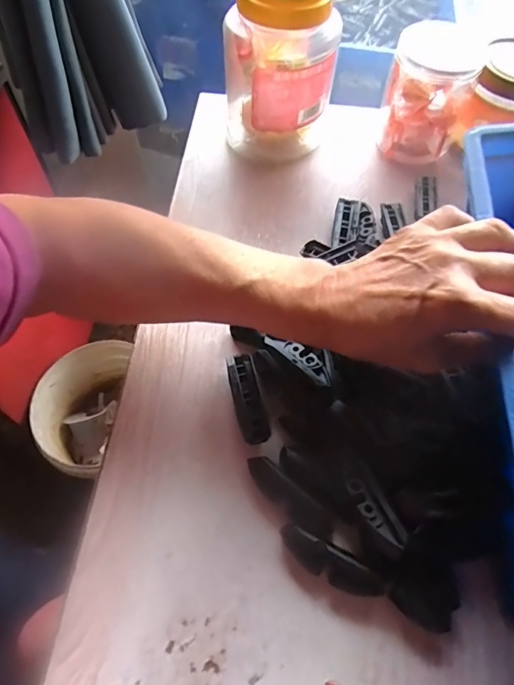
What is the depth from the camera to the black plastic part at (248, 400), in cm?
35.7
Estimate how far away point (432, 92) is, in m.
0.45
